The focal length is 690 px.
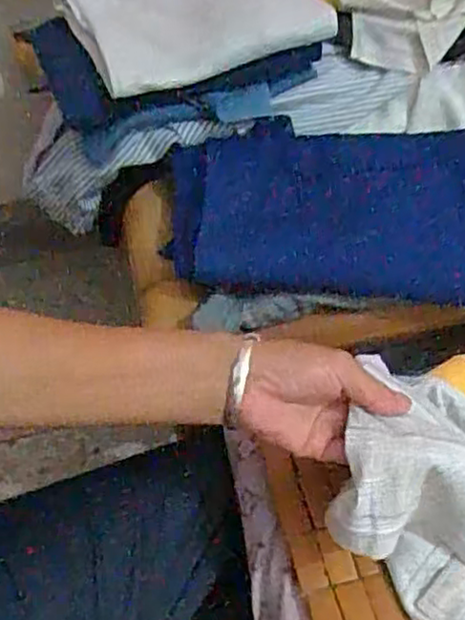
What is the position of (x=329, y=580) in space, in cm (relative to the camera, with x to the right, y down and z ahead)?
(6.8, 19.1, 46.8)

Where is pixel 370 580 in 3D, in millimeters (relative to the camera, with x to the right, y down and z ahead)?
(96, 189, 464)

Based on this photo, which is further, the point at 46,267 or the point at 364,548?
the point at 46,267

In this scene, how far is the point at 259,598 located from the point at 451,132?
1.567ft

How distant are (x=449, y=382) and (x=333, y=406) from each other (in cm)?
15.5

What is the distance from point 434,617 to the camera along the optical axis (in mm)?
439

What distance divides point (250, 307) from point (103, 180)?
0.712 feet

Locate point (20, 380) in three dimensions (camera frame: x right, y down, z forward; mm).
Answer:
(-121, 41, 395)

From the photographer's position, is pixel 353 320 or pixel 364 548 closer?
pixel 364 548

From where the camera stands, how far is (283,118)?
70.9 cm

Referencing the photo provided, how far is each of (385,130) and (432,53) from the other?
0.260 ft

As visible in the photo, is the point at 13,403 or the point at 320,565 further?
the point at 320,565

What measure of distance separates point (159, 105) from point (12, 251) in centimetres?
25.4

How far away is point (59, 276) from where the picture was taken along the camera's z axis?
79.6cm

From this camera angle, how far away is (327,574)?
47.0cm

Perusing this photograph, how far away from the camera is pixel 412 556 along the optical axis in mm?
461

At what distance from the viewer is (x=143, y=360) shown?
0.41m

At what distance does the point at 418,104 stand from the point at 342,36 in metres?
0.10

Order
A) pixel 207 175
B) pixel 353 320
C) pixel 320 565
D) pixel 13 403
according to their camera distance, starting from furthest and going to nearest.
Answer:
pixel 207 175 → pixel 353 320 → pixel 320 565 → pixel 13 403

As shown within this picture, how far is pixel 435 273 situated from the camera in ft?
2.05

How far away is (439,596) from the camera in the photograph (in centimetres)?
45.0

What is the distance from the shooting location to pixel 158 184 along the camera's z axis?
0.70 meters

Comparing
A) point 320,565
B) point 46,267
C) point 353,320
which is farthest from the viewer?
point 46,267
